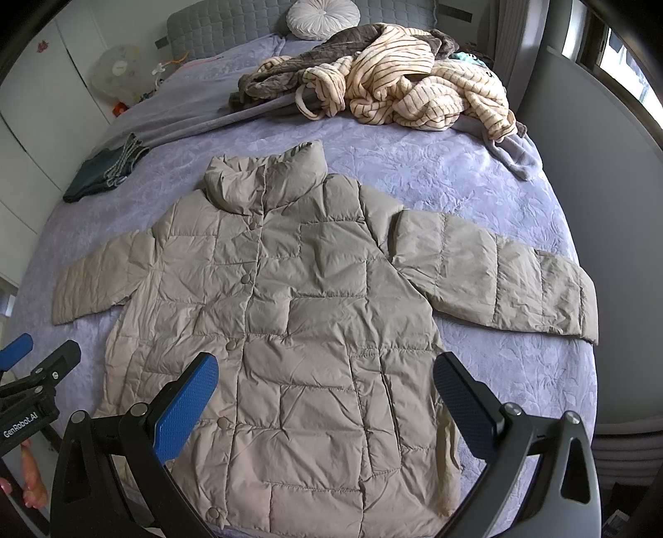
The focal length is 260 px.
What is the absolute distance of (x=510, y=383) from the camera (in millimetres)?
273

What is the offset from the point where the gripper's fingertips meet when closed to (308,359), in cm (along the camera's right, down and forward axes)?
(-2.3, 5.7, 16.4)

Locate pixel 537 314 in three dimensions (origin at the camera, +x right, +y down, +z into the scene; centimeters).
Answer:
(33.3, 5.3, 29.6)

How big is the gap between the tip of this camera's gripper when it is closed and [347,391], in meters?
0.174

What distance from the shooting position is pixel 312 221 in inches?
15.56

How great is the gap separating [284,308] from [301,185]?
20.6 cm

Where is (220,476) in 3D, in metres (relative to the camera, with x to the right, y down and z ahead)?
(-0.124, 0.229, 0.212)

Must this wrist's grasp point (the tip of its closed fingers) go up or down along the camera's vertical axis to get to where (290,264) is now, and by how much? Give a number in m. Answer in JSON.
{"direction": "up", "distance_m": 0.061}

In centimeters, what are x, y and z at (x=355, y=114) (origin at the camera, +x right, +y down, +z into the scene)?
(7.4, -42.0, 54.1)

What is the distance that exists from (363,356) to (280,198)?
282 millimetres

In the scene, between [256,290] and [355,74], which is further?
[355,74]

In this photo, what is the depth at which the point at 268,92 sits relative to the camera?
48.7 centimetres

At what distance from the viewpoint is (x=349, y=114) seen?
1.882 ft

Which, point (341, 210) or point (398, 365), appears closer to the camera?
point (398, 365)

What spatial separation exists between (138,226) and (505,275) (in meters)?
0.731

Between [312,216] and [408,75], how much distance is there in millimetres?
444

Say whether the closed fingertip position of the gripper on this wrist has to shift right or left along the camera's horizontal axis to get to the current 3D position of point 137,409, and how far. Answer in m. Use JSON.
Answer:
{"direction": "left", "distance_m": 0.066}

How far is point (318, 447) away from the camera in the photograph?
9.36 inches

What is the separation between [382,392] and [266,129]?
0.643m

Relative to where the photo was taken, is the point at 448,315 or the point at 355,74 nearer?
the point at 448,315

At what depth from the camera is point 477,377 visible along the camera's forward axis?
0.287 meters

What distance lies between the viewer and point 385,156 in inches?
18.52

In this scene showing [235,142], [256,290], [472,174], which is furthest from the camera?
[235,142]

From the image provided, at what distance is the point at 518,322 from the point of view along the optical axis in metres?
0.294

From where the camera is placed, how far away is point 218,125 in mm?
575

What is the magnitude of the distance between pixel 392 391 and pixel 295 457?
0.449 ft

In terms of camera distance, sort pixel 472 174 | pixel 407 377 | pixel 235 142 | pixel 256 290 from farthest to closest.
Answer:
pixel 235 142 → pixel 472 174 → pixel 256 290 → pixel 407 377
